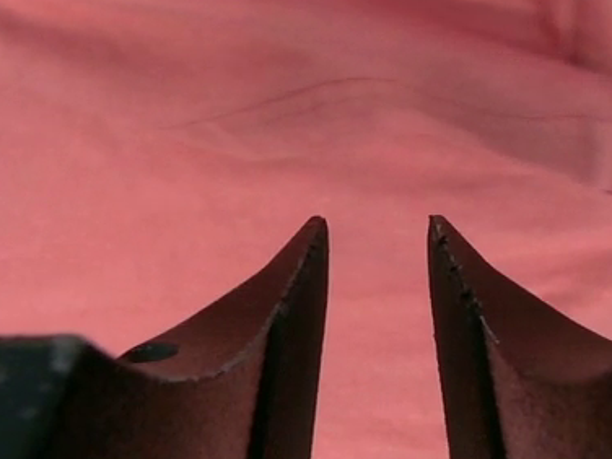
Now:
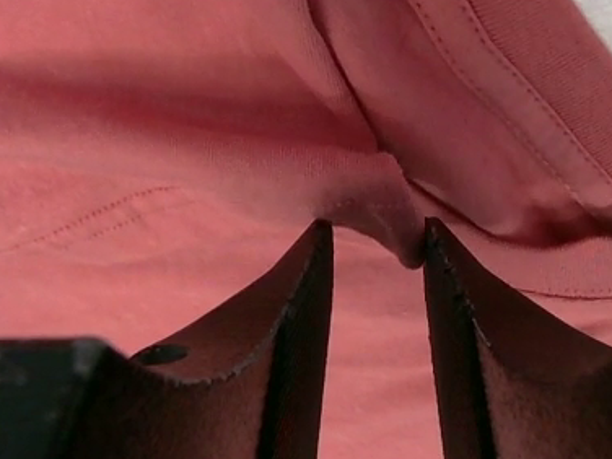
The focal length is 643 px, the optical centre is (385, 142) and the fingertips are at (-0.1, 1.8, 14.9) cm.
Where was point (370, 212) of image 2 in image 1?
[546, 126]
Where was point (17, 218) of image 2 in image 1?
[202, 94]
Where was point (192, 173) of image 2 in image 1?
[394, 65]
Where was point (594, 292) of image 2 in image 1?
out of view
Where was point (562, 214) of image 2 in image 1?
out of view
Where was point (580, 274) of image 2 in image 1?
out of view
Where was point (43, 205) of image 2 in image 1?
[234, 83]
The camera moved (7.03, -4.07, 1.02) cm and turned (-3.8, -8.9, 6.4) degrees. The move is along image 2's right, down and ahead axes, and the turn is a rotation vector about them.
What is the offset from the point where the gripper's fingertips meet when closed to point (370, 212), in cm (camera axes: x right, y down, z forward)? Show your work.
Match in image 1: (546, 126)
Lens distortion: small
Corrected for the turn = (546, 126) rotated by (3.8, 8.9, -6.4) degrees = (653, 56)
Disparity in x = 653 - 370 = 283 px
Pixels from centre = 653 - 385 = 268 px
Depth = (focal length × move right - pixels from centre × move ahead) / disparity = (643 × 7.03 - 268 × 1.02) / 283 = (4520.29 - 273.36) / 283 = 4246.93 / 283 = 15.0 cm
Right of the camera = (x - centre x) × depth / focal length = (370 - 385) × 15.0 / 643 = -0.3 cm
Down from the camera = (y - centre y) × depth / focal length = (212 - 142) × 15.0 / 643 = 1.6 cm
From the fingertips = (right, down, depth) - fingertips = (-0.3, 1.6, 15.0) - (-0.1, 1.8, 14.9) = (-0.2, -0.2, 0.1) cm
Between the fingers? yes
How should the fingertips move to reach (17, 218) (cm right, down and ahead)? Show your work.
Match in image 1: (202, 94)
Lens distortion: small
Corrected for the turn = (202, 94) rotated by (3.8, 8.9, -6.4) degrees = (299, 68)
Disparity in x = 299 - 17 = 282 px
Pixels from centre = 299 - 385 = -86 px
Depth = (focal length × move right - pixels from centre × move ahead) / disparity = (643 × 7.03 - (-86) × 1.02) / 282 = (4520.29 - (-87.72)) / 282 = 4608.01 / 282 = 16.3 cm
Right of the camera ≈ -9.5 cm
Down from the camera ≈ 2.0 cm
From the fingertips = (right, down, depth) - fingertips = (-9.5, 2.0, 16.3) - (-0.1, 1.8, 14.9) = (-9.4, 0.2, 1.4) cm
Between the fingers? no
